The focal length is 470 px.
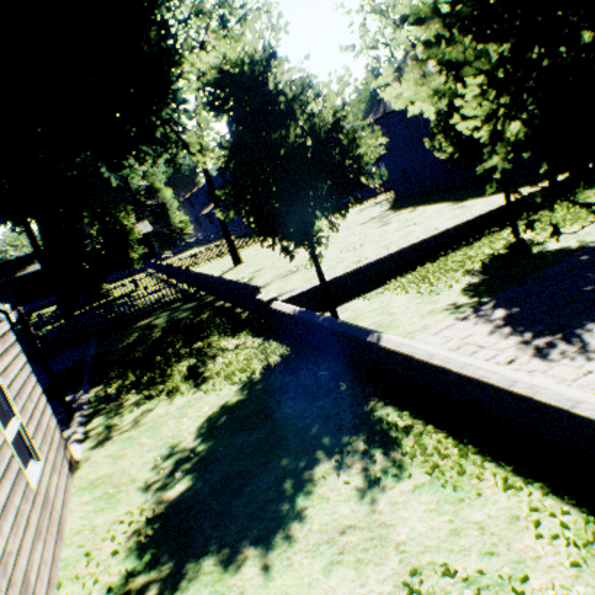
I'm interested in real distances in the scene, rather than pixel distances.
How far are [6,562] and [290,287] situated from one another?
49.2 ft

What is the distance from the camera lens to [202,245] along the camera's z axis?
72.2m

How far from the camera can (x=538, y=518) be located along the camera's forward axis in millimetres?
4562

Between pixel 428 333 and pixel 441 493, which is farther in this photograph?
pixel 428 333

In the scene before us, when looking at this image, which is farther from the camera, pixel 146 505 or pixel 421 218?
pixel 421 218

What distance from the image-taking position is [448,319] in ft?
33.9

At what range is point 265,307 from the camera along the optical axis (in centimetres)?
1434

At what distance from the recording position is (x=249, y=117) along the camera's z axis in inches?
477

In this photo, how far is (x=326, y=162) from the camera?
35.8 feet

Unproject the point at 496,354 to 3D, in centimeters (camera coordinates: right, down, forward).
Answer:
(349, 99, 808)

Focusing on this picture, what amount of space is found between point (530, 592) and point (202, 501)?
4.50 meters

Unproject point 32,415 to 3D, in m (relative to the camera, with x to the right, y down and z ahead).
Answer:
(-4.58, 2.04, 8.24)

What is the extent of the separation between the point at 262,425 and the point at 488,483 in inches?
169

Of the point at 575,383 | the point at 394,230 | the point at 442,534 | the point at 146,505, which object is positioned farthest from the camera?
the point at 394,230

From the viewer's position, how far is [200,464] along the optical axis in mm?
7980

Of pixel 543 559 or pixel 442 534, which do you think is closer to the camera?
pixel 543 559

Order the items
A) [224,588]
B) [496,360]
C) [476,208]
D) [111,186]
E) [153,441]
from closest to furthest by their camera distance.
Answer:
1. [224,588]
2. [496,360]
3. [153,441]
4. [476,208]
5. [111,186]

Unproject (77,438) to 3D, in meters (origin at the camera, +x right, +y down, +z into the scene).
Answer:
(-5.05, 3.25, 10.95)

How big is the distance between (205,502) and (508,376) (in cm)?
457

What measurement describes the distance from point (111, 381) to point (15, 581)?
10.0 meters

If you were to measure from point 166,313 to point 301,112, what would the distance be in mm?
14673

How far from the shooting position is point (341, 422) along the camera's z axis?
25.3 feet

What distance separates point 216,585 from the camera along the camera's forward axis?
5298 mm
